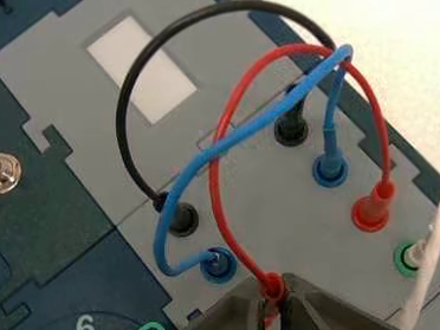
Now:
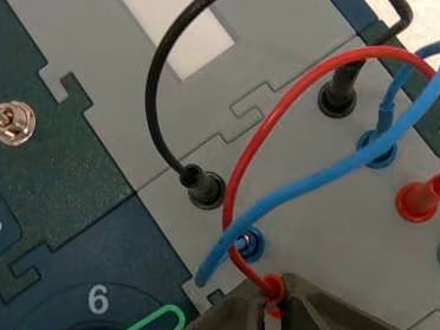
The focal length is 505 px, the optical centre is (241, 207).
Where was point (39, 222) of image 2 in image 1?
[27, 261]
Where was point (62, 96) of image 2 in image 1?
[44, 146]
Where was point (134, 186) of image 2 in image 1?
[113, 221]
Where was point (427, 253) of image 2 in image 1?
[384, 259]
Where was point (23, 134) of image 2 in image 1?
[9, 182]
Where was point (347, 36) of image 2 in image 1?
[294, 74]
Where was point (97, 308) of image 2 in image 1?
out of view
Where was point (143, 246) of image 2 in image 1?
[125, 275]
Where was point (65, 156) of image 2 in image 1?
[49, 199]
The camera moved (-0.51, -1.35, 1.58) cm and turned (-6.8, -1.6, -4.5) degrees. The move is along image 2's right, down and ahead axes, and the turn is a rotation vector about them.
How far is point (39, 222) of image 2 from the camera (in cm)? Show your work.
Same point in image 1: (27, 261)
Lens distortion: small
Without the rotation = (27, 261) rotated by (6.8, 1.6, 4.5) degrees = (43, 185)
Shift in y = 185 - 222 = -37 px
Pixels from centre = 185 - 207 = -22 px
Depth = (focal length * move down - pixels from centre * move ahead) / shift = (505 * (-1.35) - (-22) * 1.58) / (-37) = (-681.75 - (-34.76)) / (-37) = -646.99 / (-37) = 17.5 cm
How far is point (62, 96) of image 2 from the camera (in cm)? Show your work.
Same point in image 1: (44, 146)
Lens distortion: small
Without the rotation = (44, 146) rotated by (6.8, 1.6, 4.5) degrees = (63, 70)
Shift in y = 70 - 96 = -26 px
Pixels from centre = 70 - 207 = -137 px
Depth = (focal length * move down - pixels from centre * move ahead) / shift = (505 * (-1.35) - (-137) * 1.58) / (-26) = (-681.75 - (-216.46)) / (-26) = -465.29 / (-26) = 17.9 cm
